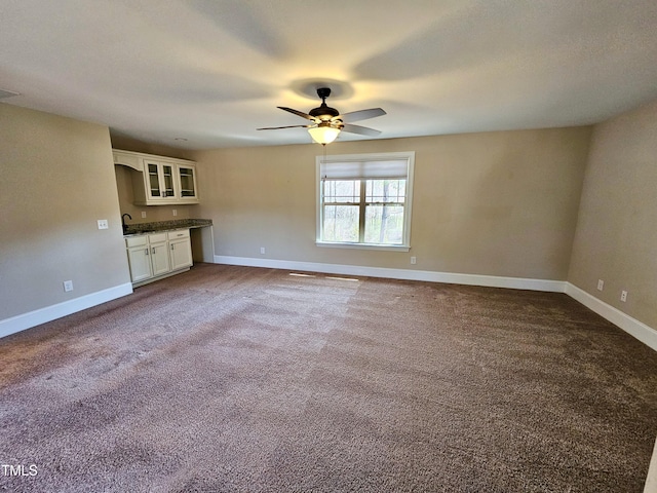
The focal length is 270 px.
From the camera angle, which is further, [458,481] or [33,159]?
[33,159]

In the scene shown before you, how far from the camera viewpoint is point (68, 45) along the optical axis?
169 centimetres

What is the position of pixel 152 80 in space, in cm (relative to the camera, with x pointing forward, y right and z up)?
(221, -145, 137)

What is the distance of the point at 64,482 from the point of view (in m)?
1.38

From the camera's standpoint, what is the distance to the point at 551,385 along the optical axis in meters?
2.07

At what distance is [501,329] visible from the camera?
295 cm

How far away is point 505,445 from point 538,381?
0.83 metres

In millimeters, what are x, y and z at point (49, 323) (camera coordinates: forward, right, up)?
(3115, -3241, -889)

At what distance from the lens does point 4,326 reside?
2818mm

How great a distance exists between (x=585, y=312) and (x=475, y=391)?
247cm

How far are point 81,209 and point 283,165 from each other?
3024 mm

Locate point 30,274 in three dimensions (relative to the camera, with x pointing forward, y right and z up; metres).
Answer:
(3.00, -3.34, -0.32)

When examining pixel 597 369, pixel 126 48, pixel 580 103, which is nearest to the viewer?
pixel 126 48

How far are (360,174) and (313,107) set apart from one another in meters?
1.93

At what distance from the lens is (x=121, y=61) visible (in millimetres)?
1893

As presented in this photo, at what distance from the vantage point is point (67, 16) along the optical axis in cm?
142

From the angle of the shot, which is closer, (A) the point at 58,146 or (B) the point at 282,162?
(A) the point at 58,146

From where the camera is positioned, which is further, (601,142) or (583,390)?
(601,142)

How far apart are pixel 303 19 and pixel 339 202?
3.52 metres

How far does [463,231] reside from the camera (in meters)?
4.32

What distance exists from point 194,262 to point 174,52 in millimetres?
4852

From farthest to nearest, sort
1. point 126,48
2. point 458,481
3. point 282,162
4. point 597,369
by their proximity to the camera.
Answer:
point 282,162
point 597,369
point 126,48
point 458,481

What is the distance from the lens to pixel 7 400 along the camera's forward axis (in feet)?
6.37
